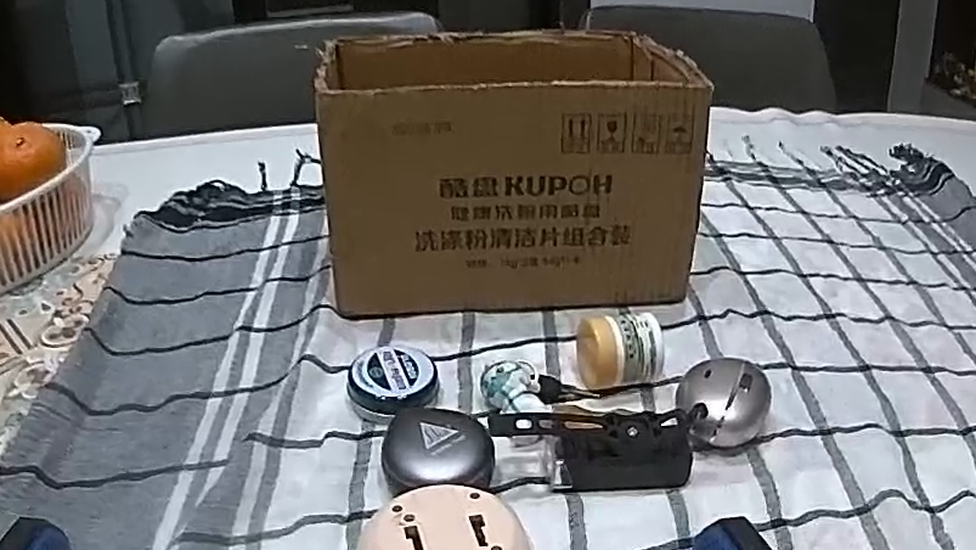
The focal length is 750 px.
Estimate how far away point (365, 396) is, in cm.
38.9
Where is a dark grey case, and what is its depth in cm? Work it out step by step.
Pixel: (439, 453)
Opposite edges: (380, 453), (494, 445)
Size in pixels = sqrt((494 - 380)^2 + (453 - 445)^2) = 114 px
Physical size: about 5.3 cm
Depth = focal length * physical size / size in pixels = 750 * 5.3 / 114 = 34.9 cm
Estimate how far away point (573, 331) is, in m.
0.45
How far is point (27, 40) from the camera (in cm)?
163.6
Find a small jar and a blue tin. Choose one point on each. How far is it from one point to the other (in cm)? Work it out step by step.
Small jar: at (618, 346), depth: about 38.1 cm
Blue tin: at (393, 382), depth: about 39.2 cm
Gap in the image plane: about 12.0 cm
Depth gap = 39.2 - 38.1 = 1.1 cm
Distance = sqrt(gap in the image plane^2 + depth gap^2) = sqrt(12.0^2 + 1.1^2) = 12.1 cm
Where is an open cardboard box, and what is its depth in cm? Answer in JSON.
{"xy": [512, 179], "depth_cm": 41.8}
